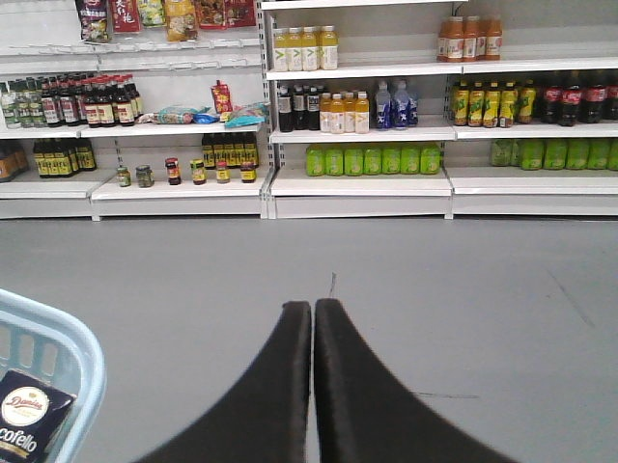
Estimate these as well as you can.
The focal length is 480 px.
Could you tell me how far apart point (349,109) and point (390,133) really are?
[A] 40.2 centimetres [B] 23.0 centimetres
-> [B]
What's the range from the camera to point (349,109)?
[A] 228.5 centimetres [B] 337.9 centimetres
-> [A]
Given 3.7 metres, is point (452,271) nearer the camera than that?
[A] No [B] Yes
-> [B]
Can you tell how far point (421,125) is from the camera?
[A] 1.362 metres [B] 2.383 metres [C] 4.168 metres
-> [B]
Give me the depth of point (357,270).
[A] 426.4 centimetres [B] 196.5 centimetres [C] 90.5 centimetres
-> [B]
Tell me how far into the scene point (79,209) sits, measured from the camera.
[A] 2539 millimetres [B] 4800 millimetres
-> [A]
